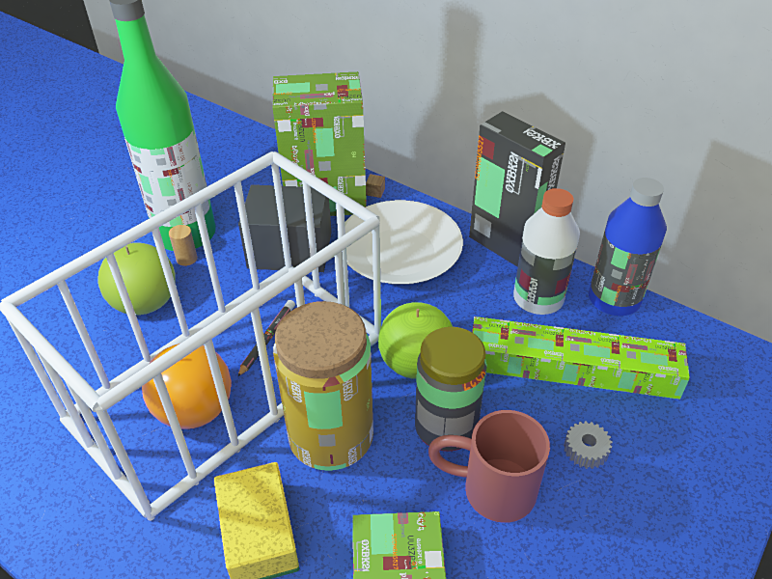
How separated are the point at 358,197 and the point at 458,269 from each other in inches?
6.34

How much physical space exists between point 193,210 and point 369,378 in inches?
14.24

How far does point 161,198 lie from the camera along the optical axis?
86.6 cm

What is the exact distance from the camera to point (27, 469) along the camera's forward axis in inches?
28.10

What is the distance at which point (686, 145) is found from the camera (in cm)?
108.1

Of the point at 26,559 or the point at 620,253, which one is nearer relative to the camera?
the point at 26,559

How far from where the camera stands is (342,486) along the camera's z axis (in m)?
0.699

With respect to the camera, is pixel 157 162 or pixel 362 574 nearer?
pixel 362 574

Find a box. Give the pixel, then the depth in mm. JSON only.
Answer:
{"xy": [322, 130], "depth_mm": 876}

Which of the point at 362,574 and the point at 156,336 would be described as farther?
the point at 156,336

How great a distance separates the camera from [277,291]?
639 mm

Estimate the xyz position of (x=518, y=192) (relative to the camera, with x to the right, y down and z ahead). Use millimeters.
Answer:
(146, -107, 833)

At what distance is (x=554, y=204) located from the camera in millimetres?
759

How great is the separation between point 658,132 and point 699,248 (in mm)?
202

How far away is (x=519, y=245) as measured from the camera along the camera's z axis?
878mm

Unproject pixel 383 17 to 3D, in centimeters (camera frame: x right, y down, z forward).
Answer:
(-0.4, -45.5, 126.8)

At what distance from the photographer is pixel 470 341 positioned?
2.184 feet

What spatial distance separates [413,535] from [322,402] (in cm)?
13.5
